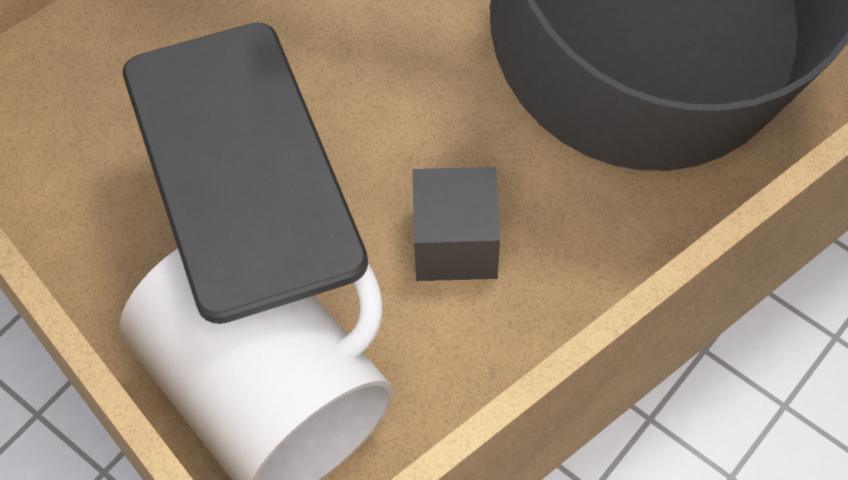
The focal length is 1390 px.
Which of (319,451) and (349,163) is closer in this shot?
(319,451)

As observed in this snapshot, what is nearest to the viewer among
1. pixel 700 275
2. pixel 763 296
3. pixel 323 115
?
pixel 700 275

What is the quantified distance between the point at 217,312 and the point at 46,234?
0.592 feet

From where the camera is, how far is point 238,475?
60.3 centimetres

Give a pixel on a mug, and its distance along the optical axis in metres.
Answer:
[262,376], 0.595 metres

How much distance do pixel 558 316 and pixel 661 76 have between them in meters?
0.136

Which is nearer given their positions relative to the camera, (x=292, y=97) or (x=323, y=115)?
(x=292, y=97)

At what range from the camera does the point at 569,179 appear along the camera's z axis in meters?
0.732

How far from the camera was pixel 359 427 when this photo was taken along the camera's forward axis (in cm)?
65.7

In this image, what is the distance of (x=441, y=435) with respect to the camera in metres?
0.667

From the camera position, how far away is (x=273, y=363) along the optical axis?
1.960 feet

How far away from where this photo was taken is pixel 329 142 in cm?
74.6

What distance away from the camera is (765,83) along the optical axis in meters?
0.719

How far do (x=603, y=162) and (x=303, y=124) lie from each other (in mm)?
179

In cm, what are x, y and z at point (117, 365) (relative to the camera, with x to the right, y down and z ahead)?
(-15.1, 6.2, 68.7)

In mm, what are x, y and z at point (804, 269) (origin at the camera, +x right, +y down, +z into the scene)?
(194, 15, 708)

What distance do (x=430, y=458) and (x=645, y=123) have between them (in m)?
0.197

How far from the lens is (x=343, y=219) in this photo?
0.609m
